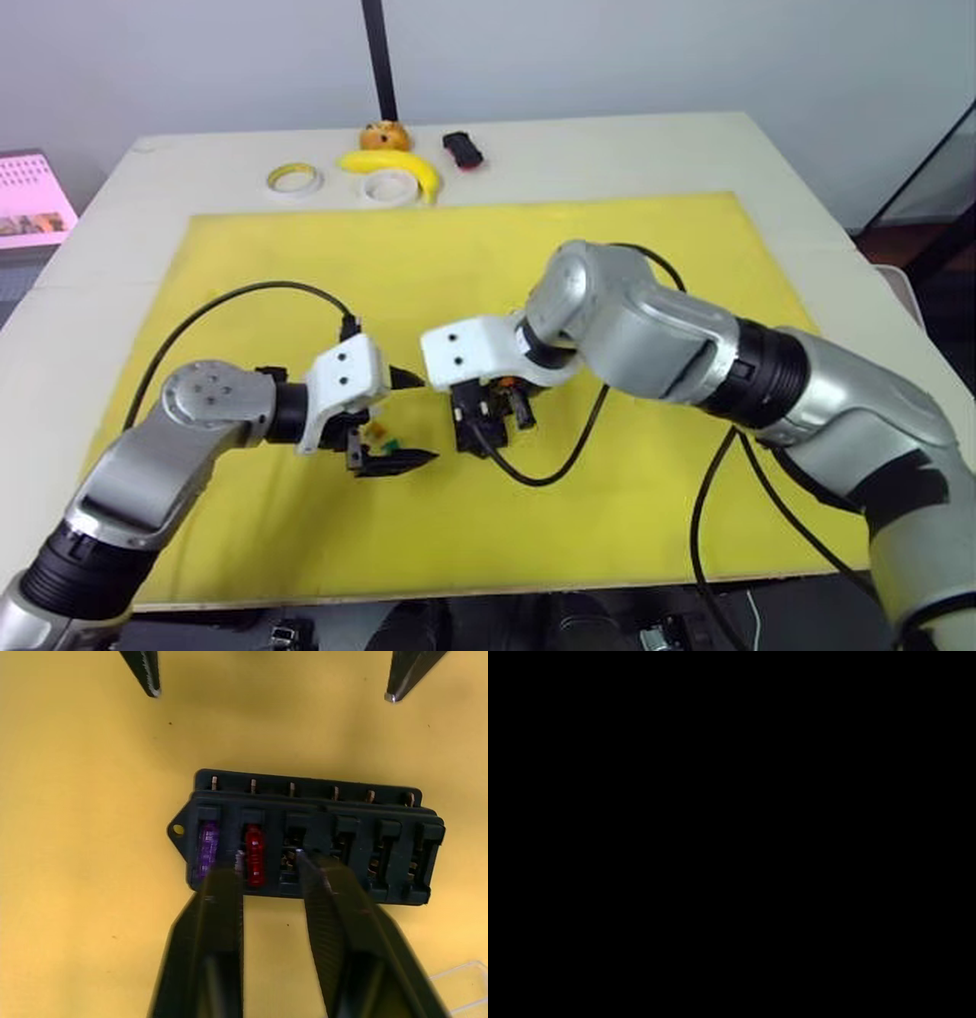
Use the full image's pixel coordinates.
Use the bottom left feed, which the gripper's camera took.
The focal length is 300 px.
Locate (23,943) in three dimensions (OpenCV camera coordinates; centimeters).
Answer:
(-8.9, 4.5, 11.7)

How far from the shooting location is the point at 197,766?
11.6cm

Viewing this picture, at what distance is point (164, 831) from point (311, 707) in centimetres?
7.7

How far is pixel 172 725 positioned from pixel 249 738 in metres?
0.030

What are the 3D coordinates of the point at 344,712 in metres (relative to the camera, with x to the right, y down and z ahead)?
(0.041, -0.049, 0.118)

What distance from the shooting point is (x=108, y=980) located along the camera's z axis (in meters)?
0.120

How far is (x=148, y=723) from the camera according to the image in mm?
112

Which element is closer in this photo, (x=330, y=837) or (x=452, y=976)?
(x=330, y=837)

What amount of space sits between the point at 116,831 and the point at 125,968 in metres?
0.057

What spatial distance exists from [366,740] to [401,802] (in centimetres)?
2.9

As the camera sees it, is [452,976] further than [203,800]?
Yes

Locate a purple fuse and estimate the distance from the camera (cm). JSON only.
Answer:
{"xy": [206, 851], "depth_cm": 10.0}

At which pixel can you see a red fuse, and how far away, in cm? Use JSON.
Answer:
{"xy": [254, 853], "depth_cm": 10.0}

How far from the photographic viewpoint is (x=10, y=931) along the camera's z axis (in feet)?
0.382

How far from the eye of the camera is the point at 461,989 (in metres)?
0.131

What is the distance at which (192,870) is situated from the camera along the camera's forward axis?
104 mm

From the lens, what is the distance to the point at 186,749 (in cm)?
11.5

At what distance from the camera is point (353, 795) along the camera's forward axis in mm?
110
